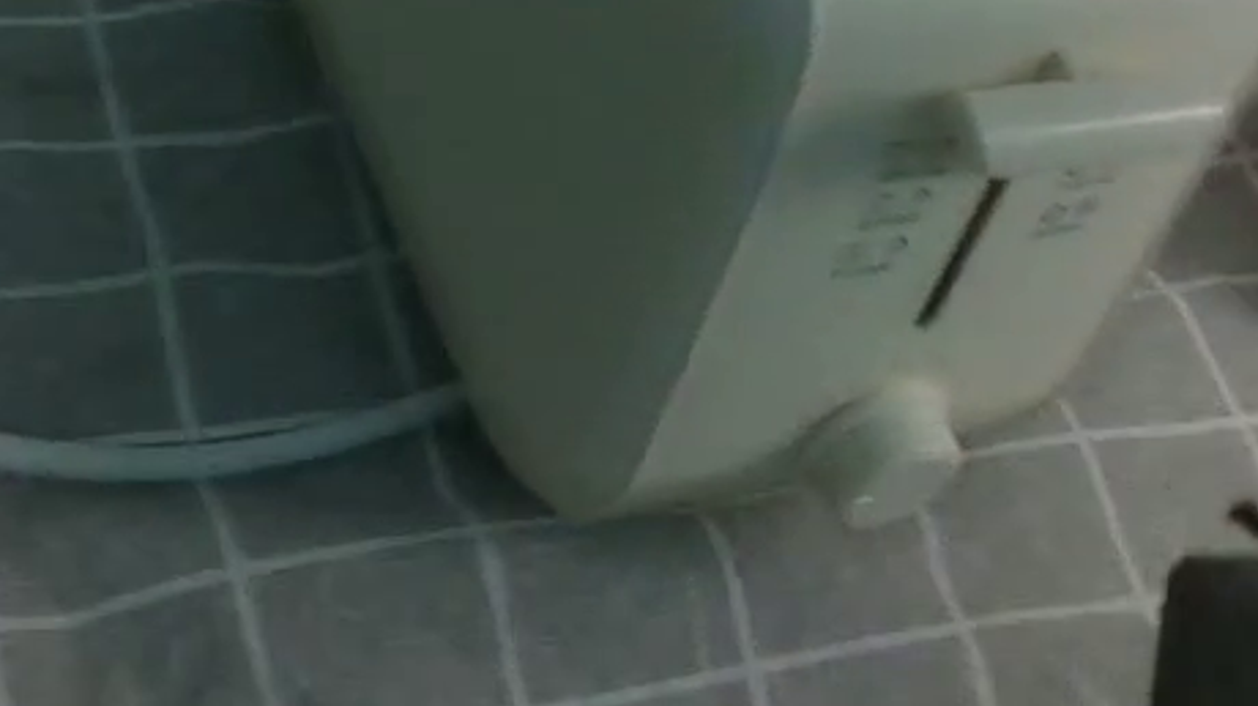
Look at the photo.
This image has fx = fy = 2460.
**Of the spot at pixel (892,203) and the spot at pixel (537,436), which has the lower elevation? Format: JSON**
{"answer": "spot at pixel (537,436)"}

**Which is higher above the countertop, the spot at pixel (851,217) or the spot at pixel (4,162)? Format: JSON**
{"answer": "spot at pixel (851,217)"}

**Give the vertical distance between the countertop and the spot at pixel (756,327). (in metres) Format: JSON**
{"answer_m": 0.083}

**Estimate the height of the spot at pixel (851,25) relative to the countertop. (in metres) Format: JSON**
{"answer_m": 0.154}

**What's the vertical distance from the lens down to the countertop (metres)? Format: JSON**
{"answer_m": 0.409}

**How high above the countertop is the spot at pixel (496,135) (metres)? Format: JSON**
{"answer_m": 0.073}

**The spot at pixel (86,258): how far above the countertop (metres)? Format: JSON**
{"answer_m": 0.000}

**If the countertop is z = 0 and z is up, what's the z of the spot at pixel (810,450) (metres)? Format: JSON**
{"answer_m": 0.043}

